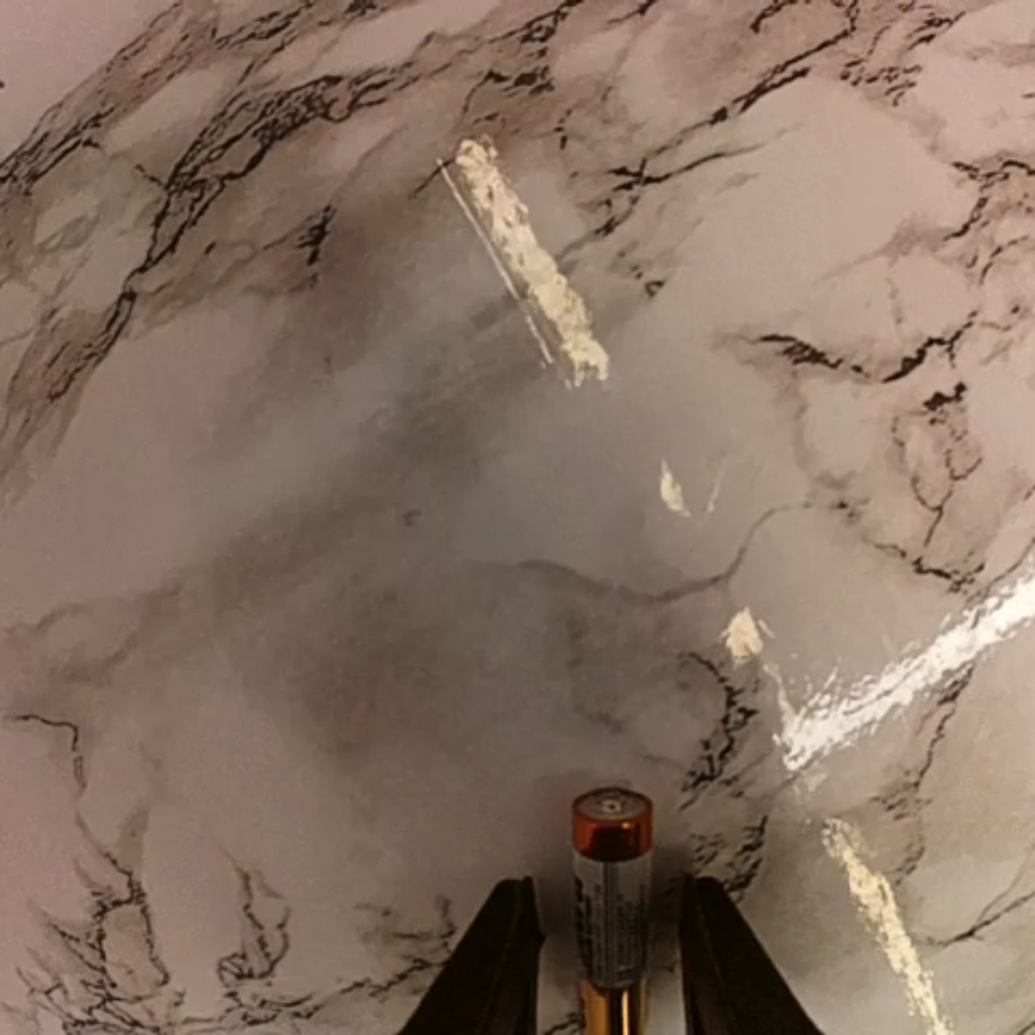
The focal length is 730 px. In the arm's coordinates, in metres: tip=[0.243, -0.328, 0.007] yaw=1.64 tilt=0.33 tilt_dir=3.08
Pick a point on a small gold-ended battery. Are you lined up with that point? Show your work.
Small gold-ended battery: pixel (615, 835)
Where the gripper would land: (609, 911)
Gap right in the image ≈ 0.001 m
Gap up in the image ≈ 0.014 m
Image right, in the arm's axes = (cos(yaw), sin(yaw)) = (cos(1.64), sin(1.64)) = (-0.069, 0.998)
Image up, in the arm's axes = (-sin(yaw), cos(yaw)) = (-0.998, -0.069)
Move = gap right · image right + gap up · image up = 0.001 · (-0.069, 0.998) + 0.014 · (-0.998, -0.069) = (-0.014, 0.000) m
Target = tip + move = (0.243, -0.328) + (-0.014, 0.000) = (0.229, -0.328) m
Length of the move = √((-0.014)² + 0.000²) = 0.014 m
Lined up (within 0.02 m)? 0.014 < 0.02, so yes
